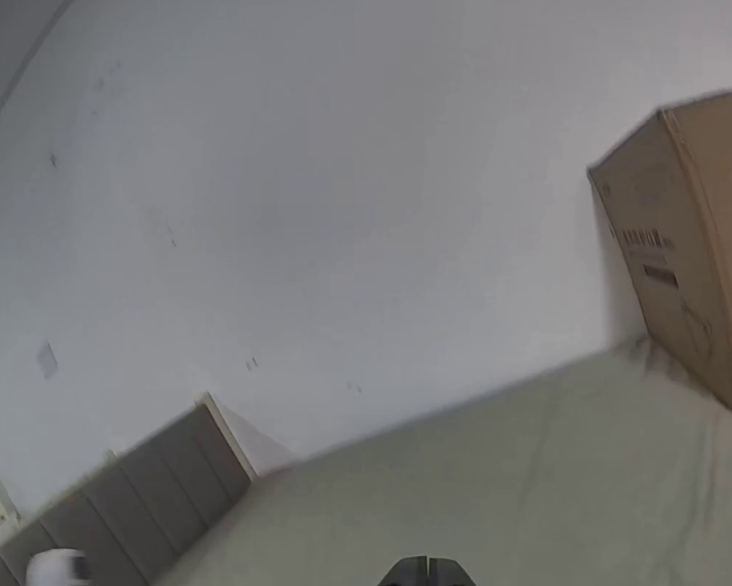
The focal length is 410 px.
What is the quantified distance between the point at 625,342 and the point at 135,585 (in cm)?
159.3

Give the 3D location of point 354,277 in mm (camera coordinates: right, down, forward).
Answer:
(-37, -49, 1299)

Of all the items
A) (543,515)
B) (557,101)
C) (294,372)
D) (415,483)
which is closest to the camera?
(543,515)

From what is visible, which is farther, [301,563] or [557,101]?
[557,101]

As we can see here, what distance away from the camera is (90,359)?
1.808 metres

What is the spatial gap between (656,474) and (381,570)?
0.465 m

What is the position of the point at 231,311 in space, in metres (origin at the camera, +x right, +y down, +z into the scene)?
(-0.491, 0.051, 1.469)

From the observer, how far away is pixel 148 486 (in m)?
1.095

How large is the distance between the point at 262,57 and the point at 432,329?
110.3cm

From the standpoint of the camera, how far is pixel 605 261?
1.048m

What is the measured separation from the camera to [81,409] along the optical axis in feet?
6.279

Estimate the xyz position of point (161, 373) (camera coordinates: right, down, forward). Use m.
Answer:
(-0.890, 0.303, 1.638)

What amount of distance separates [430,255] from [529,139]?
1.470 ft

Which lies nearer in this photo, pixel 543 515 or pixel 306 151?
pixel 543 515

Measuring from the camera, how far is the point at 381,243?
49.49 inches

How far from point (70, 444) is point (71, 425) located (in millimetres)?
168

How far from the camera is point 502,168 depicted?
111.6 cm

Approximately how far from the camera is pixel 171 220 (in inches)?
59.31

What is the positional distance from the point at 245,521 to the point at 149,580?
360mm

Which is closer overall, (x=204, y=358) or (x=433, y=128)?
(x=433, y=128)

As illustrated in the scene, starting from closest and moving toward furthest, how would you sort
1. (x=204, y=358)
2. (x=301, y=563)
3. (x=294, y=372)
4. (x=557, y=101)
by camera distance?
(x=301, y=563) → (x=557, y=101) → (x=294, y=372) → (x=204, y=358)

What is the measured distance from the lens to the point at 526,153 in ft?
3.569

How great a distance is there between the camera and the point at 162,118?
146.7 centimetres
